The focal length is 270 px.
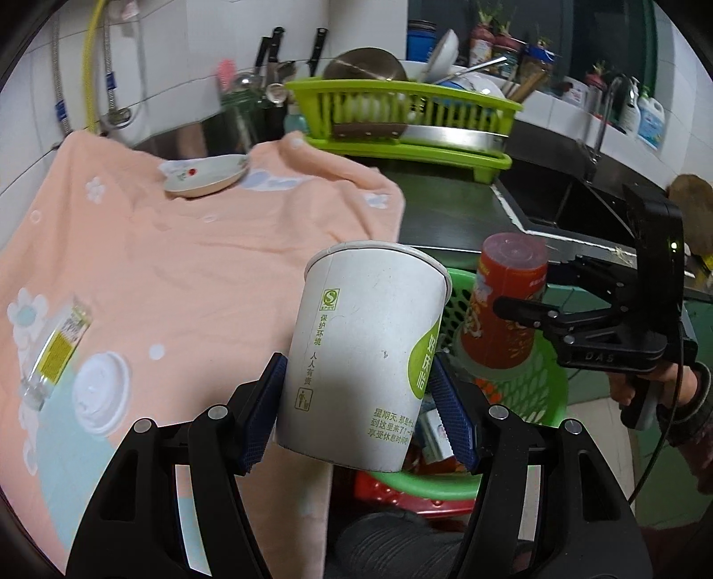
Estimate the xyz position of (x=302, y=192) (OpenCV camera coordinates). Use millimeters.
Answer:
(-82, -139, 379)

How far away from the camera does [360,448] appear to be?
0.083 m

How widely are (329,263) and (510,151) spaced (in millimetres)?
790

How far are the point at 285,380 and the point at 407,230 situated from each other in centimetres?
28.9

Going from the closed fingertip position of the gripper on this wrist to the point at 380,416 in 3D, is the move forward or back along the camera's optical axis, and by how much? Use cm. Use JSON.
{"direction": "back", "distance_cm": 4.3}

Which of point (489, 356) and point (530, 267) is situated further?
point (489, 356)

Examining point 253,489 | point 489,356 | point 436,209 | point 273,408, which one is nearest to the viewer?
point 273,408

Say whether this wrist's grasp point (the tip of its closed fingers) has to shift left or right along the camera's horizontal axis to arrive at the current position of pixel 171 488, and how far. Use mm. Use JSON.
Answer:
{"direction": "left", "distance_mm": 54}

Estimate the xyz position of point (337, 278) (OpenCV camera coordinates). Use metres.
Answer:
(-0.008, -0.004, 0.105)

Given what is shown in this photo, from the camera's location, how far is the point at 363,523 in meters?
0.233

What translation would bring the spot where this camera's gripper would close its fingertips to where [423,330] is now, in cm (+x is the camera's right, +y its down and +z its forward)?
(2.4, -1.9, -3.2)

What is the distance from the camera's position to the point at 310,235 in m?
0.293

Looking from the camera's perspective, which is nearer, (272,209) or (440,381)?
(440,381)

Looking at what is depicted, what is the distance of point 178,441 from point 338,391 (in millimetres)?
57

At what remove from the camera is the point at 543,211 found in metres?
0.726

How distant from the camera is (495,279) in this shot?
0.181 m

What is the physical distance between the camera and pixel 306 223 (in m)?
0.304

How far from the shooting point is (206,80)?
0.440 m

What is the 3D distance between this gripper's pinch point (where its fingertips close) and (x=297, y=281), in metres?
0.155

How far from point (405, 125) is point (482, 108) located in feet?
0.465

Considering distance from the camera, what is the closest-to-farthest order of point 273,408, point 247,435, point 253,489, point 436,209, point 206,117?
point 247,435 → point 273,408 → point 253,489 → point 436,209 → point 206,117

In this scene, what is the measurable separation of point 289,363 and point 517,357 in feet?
0.640

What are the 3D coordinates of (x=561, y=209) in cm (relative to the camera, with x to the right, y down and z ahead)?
(67.2, -26.1, 70.2)

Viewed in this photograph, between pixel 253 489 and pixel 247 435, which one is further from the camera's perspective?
pixel 253 489

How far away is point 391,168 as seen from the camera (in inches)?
19.57

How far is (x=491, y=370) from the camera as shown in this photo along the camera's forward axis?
0.213 m

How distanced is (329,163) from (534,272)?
1.181 ft
